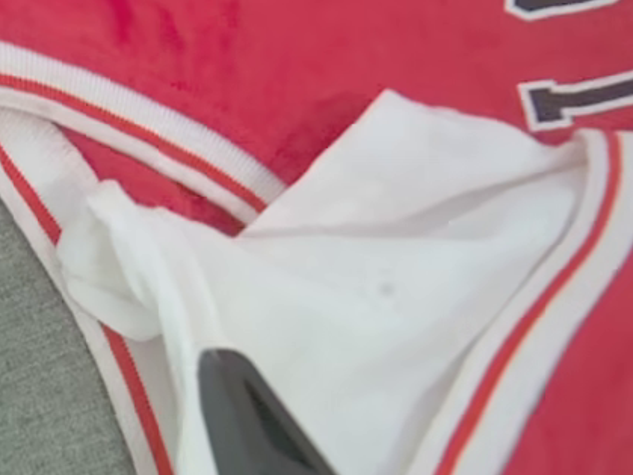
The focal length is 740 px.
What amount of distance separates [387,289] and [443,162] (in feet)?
0.128

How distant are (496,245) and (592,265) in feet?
0.078

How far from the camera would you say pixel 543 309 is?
7.62 inches

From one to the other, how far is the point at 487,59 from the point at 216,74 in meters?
0.079

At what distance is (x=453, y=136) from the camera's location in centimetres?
20.2

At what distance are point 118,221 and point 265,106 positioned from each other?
63 mm

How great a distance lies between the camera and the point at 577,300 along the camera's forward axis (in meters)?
0.198

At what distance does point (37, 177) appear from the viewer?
170 millimetres

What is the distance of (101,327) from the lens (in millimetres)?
166

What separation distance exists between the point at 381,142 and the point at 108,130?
0.215 feet

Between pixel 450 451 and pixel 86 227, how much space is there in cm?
9.3

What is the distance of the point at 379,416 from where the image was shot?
6.81 inches

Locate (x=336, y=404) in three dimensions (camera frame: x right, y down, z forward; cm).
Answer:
(0.4, 3.6, 16.8)

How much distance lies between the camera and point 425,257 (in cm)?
18.4

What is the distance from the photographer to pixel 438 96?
0.220 metres

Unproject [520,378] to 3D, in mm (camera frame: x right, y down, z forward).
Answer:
(44, 32, 186)

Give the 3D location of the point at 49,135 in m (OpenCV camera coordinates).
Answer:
(-0.064, -0.026, 0.174)

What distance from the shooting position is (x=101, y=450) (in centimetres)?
16.1
